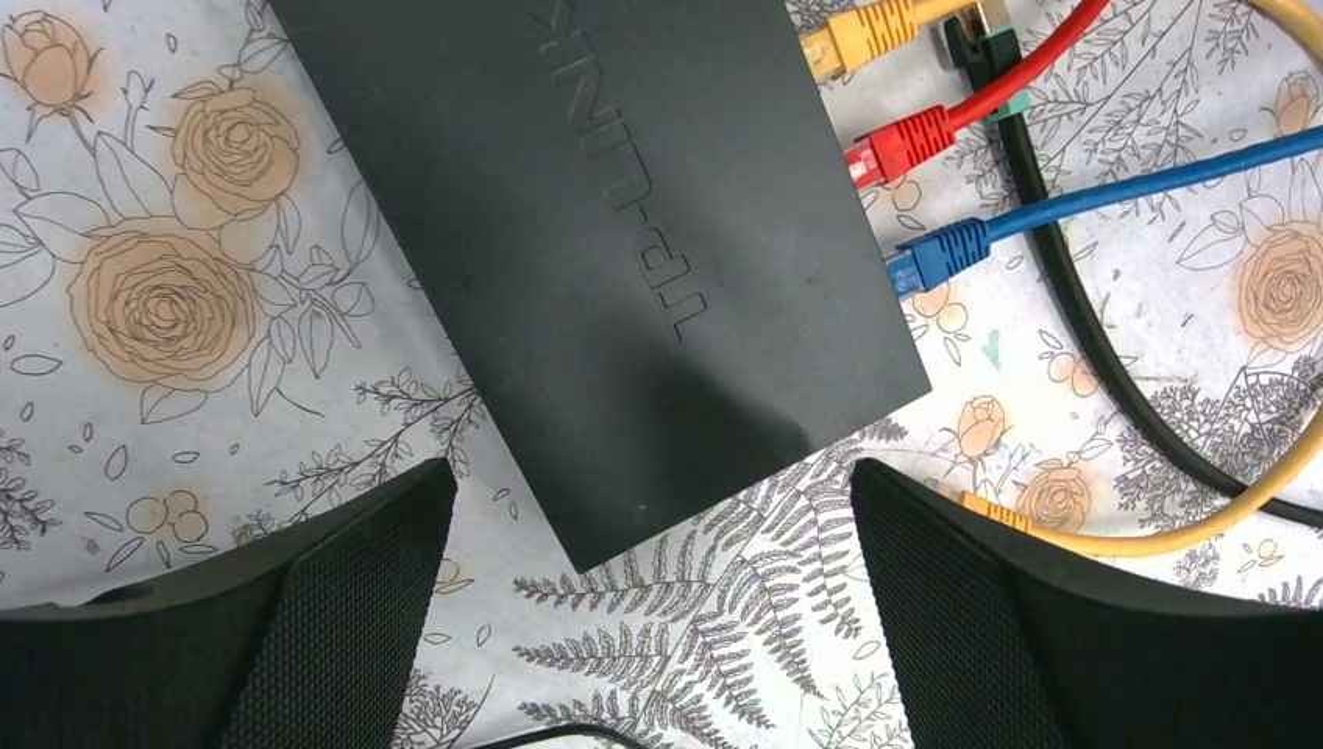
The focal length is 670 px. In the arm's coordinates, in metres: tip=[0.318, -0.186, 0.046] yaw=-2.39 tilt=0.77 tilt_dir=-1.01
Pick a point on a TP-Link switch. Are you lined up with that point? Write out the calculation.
TP-Link switch: pixel (624, 234)
Where the gripper would land if it went straight down: (648, 457)
Error right in the image ≈ -0.006 m
Error up in the image ≈ 0.051 m
Image right, in the arm's axes = (cos(yaw), sin(yaw)) = (cos(-2.39), sin(-2.39)) = (-0.731, -0.683)
Image up, in the arm's axes = (-sin(yaw), cos(yaw)) = (0.683, -0.731)
Move = error right * image right + error up * image up = -0.006 * (-0.731, -0.683) + 0.051 * (0.683, -0.731) = (0.039, -0.033) m
Target = tip + move = (0.318, -0.186) + (0.039, -0.033) = (0.357, -0.219) m
Distance to move = sqrt(0.039^2 + (-0.033)^2) = 0.051 m
Lined up (within 0.02 m)? 0.051 >= 0.02, so no
